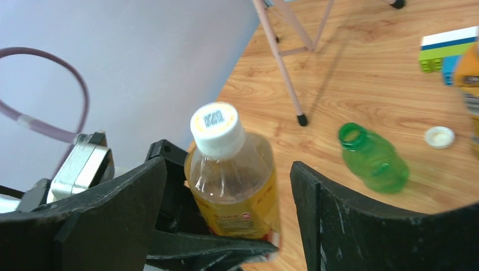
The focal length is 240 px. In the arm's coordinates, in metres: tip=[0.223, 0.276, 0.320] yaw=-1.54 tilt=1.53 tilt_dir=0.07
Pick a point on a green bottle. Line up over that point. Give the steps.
Green bottle: pixel (374, 163)
Spot straight below the gripper: (233, 166)
Gap right in the picture ≈ 0.048 m
Gap up in the picture ≈ 0.065 m
Picture right, in the arm's axes = (cos(yaw), sin(yaw)) = (cos(-1.54), sin(-1.54)) = (0.031, -1.000)
Picture up, in the arm's axes = (-sin(yaw), cos(yaw)) = (1.000, 0.031)
Move = gap right · picture right + gap up · picture up = 0.048 · (0.031, -1.000) + 0.065 · (1.000, 0.031) = (0.066, -0.046) m
New position = tip + move = (0.223, 0.276) + (0.066, -0.046) = (0.289, 0.230) m
Length of the move = √(0.066² + (-0.046)²) = 0.080 m
Lined up already (within 0.02 m)? 0.080 ≥ 0.02, so no
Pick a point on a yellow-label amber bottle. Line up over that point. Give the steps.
Yellow-label amber bottle: pixel (230, 169)
Spot straight below the gripper: (233, 166)
Gap right in the picture ≈ -0.003 m
Gap up in the picture ≈ -0.001 m
Picture right, in the arm's axes = (cos(yaw), sin(yaw)) = (cos(-1.54), sin(-1.54)) = (0.031, -1.000)
Picture up, in the arm's axes = (-sin(yaw), cos(yaw)) = (1.000, 0.031)
Move = gap right · picture right + gap up · picture up = -0.003 · (0.031, -1.000) + (-0.001) · (1.000, 0.031) = (-0.001, 0.003) m
New position = tip + move = (0.223, 0.276) + (-0.001, 0.003) = (0.222, 0.279) m
Length of the move = √((-0.001)² + 0.003²) = 0.003 m
Lined up already (within 0.02 m)? 0.003 < 0.02, so yes
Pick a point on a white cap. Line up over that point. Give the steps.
White cap: pixel (215, 125)
Spot straight below the gripper: (233, 166)
Gap right in the picture ≈ 0.009 m, ignoring height (the point only appears left of the landing spot because of the viewpoint)
Gap up in the picture ≈ 0.012 m
Picture right, in the arm's axes = (cos(yaw), sin(yaw)) = (cos(-1.54), sin(-1.54)) = (0.031, -1.000)
Picture up, in the arm's axes = (-sin(yaw), cos(yaw)) = (1.000, 0.031)
Move = gap right · picture right + gap up · picture up = 0.009 · (0.031, -1.000) + 0.012 · (1.000, 0.031) = (0.012, -0.009) m
New position = tip + move = (0.223, 0.276) + (0.012, -0.009) = (0.235, 0.267) m
Length of the move = √(0.012² + (-0.009)²) = 0.015 m
Lined up already (within 0.02 m)? 0.015 < 0.02, so yes
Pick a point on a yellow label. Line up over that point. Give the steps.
Yellow label: pixel (247, 219)
Spot straight below the gripper: (233, 166)
Gap right in the picture ≈ -0.023 m, ignoring height (the point only appears right of the landing spot because of the viewpoint)
Gap up in the picture ≈ -0.019 m
Picture right, in the arm's axes = (cos(yaw), sin(yaw)) = (cos(-1.54), sin(-1.54)) = (0.031, -1.000)
Picture up, in the arm's axes = (-sin(yaw), cos(yaw)) = (1.000, 0.031)
Move = gap right · picture right + gap up · picture up = -0.023 · (0.031, -1.000) + (-0.019) · (1.000, 0.031) = (-0.020, 0.022) m
New position = tip + move = (0.223, 0.276) + (-0.020, 0.022) = (0.203, 0.298) m
Length of the move = √((-0.020)² + 0.022²) = 0.030 m
Lined up already (within 0.02 m)? 0.030 ≥ 0.02, so no
